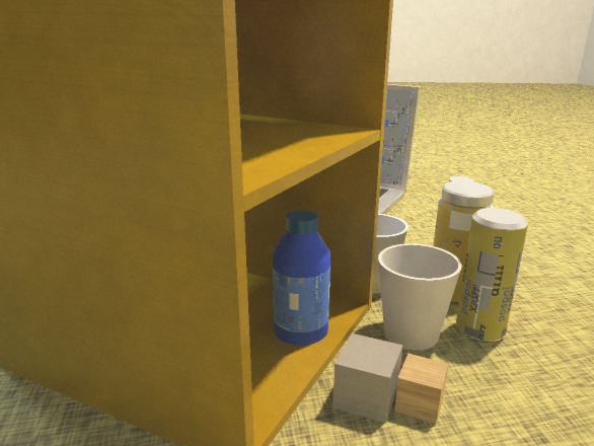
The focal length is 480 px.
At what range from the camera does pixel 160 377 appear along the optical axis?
13.98 inches

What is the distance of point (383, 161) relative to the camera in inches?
37.28

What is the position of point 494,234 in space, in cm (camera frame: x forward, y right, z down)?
(44.4, 18.7, 1.1)

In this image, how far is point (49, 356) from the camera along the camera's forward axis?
1.371 feet

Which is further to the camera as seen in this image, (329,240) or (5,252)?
(329,240)

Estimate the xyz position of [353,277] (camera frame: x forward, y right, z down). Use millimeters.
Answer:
(544, 65, 62)

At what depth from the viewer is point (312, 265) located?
443mm

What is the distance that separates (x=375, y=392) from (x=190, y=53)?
11.17 inches

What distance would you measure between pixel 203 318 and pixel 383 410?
0.573 feet

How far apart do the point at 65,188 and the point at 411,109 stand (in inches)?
27.71

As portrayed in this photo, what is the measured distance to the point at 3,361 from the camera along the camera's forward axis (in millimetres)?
458

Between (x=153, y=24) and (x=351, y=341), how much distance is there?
0.942 ft

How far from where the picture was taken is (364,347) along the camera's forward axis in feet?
1.342

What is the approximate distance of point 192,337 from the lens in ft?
1.063

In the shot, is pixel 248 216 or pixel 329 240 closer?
pixel 329 240

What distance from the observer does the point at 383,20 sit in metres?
0.439
